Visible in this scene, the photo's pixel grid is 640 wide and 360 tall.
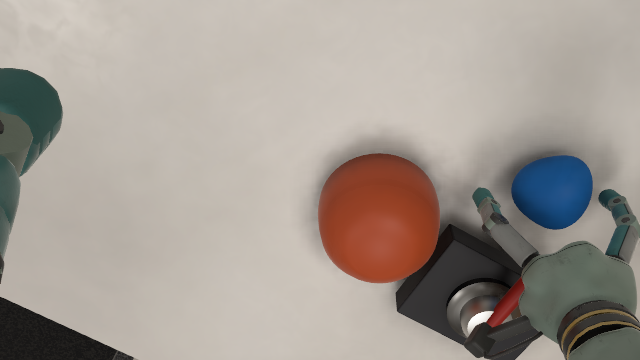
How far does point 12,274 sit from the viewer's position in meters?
0.686

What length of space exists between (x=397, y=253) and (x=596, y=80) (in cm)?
25.0

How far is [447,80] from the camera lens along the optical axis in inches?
21.51

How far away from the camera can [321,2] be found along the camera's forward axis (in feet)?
1.719

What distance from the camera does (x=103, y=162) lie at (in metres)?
0.612

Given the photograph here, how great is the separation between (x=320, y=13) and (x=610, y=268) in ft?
1.091

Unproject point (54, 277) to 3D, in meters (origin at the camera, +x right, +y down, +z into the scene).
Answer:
(-0.321, 0.118, 0.683)

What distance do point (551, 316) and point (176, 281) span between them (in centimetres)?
42.0

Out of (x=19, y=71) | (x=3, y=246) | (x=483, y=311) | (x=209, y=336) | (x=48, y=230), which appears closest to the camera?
(x=3, y=246)

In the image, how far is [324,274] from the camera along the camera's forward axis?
65.3 centimetres

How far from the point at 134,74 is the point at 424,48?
287 mm

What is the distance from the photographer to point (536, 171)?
0.537 metres

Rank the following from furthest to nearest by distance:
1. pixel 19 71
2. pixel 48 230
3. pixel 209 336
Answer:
pixel 209 336, pixel 48 230, pixel 19 71

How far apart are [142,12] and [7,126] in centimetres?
48.0

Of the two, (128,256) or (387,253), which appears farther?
(128,256)

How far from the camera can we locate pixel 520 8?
51.3 cm

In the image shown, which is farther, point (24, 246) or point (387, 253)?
point (24, 246)

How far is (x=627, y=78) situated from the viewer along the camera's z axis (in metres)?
0.533

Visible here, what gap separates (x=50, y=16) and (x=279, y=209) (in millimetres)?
298

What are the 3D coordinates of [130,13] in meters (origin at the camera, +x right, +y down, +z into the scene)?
(-0.181, -0.159, 0.541)

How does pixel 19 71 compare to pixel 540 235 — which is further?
pixel 540 235

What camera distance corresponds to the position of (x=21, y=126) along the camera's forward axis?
10.1 cm

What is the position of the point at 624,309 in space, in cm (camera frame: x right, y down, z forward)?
(22.4, 9.5, 41.6)
